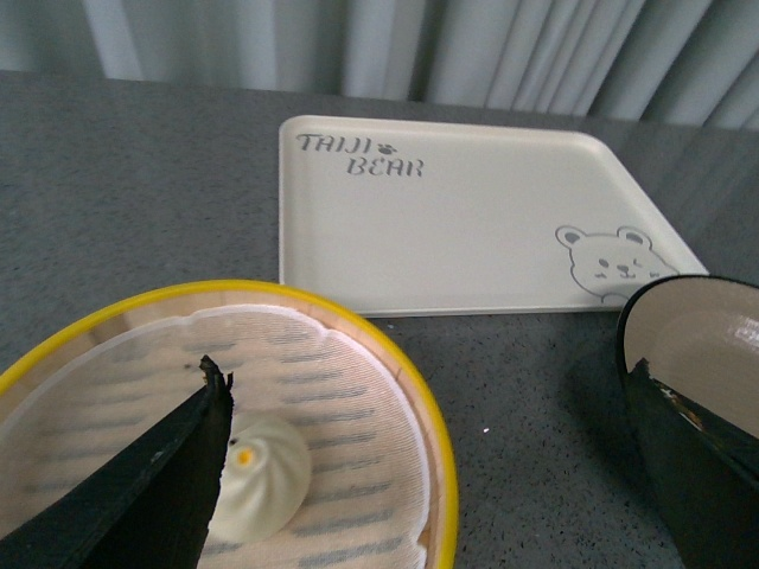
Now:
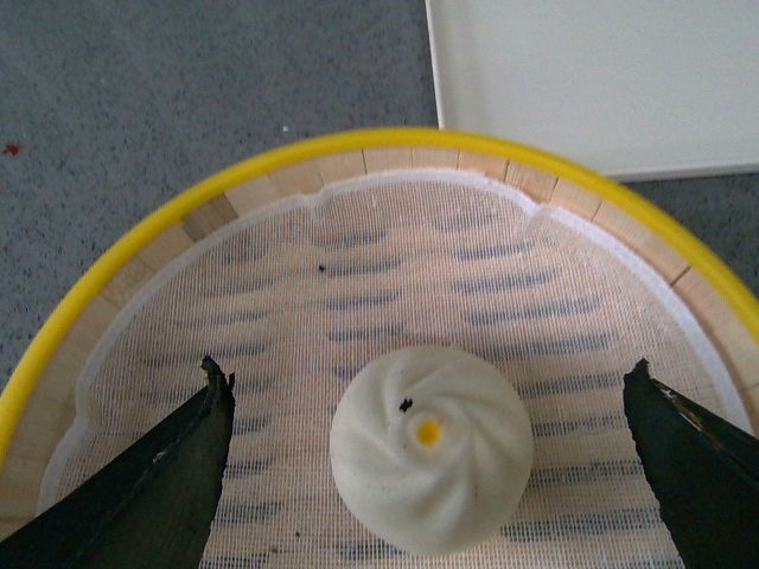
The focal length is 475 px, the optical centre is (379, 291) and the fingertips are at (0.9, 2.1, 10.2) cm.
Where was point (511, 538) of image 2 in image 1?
[297, 534]
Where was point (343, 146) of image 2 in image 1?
[211, 288]
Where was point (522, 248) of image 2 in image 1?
[320, 356]
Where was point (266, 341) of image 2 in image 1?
[142, 416]
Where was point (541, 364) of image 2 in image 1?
[326, 428]
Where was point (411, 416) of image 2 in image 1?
[235, 448]
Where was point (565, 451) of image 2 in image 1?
[334, 480]
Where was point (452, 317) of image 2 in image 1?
[273, 399]
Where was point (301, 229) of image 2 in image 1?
[175, 339]
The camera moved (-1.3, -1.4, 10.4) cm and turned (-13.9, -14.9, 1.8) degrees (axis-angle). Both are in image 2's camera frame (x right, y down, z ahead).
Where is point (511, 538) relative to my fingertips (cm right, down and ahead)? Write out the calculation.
In image 1: (297, 534)
Lens distortion: small
With the camera's turn undone = (297, 534) rotated by (13.9, 14.9, -1.8) degrees = (429, 401)
Parallax in y = 401 − 538 = -137 px
Pixels from centre = 401 − 291 = 110 px
Depth = (focal length × move down − pixels from centre × move ahead) ÷ parallax = (475 × (-1.4) − 110 × 10.4) ÷ (-137) = (-665 − 1144) ÷ (-137) = -1809 ÷ (-137) = 13.2 cm
Right of the camera = (x − centre x) × depth ÷ focal length = (511 − 379) × 13.2 ÷ 475 = 3.7 cm
Down from the camera = (y − centre y) × depth ÷ focal length = (538 − 291) × 13.2 ÷ 475 = 6.9 cm
From the fingertips = (right, down, depth) − fingertips = (3.7, 6.9, 13.2) − (0.9, 2.1, 10.2) = (2.8, 4.8, 3.0) cm
Between the fingers? no
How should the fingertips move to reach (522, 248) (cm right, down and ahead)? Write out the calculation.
In image 1: (320, 356)
Lens distortion: small
With the camera's turn undone = (320, 356) rotated by (13.9, 14.9, -1.8) degrees = (445, 239)
Parallax in x = 445 − 522 = -77 px
Pixels from centre = 445 − 379 = 66 px
Depth = (focal length × move right − pixels from centre × move ahead) ÷ parallax = (475 × (-1.3) − 66 × 10.4) ÷ (-77) = (-617.5 − 686.4) ÷ (-77) = -1303.9 ÷ (-77) = 16.9 cm
Right of the camera = (x − centre x) × depth ÷ focal length = (522 − 379) × 16.9 ÷ 475 = 5.1 cm
Down from the camera = (y − centre y) × depth ÷ focal length = (248 − 291) × 16.9 ÷ 475 = -1.5 cm
From the fingertips = (right, down, depth) − fingertips = (5.1, -1.5, 16.9) − (0.9, 2.1, 10.2) = (4.2, -3.6, 6.7) cm
Between the fingers? no
